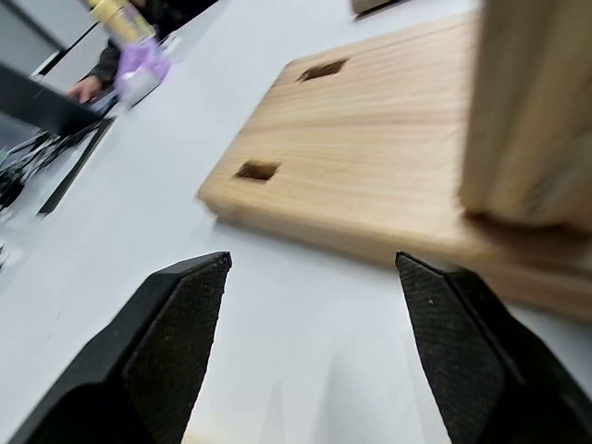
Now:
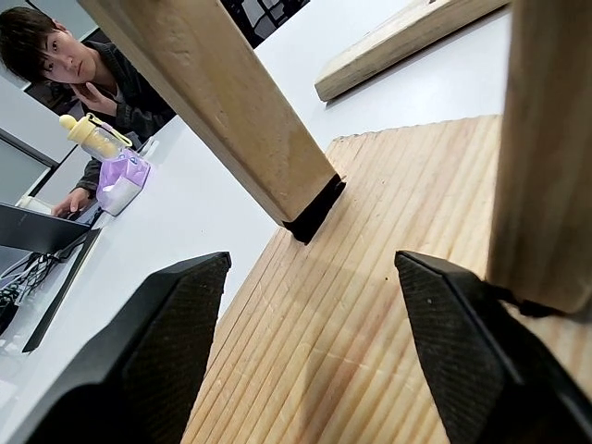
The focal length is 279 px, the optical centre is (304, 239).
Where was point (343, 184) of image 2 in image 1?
moved
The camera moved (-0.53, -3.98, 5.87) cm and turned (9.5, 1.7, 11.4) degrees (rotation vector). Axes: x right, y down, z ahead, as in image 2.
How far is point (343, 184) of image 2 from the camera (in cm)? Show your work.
Match in image 1: it moved, so can't triangulate
Estimated depth: about 16.3 cm
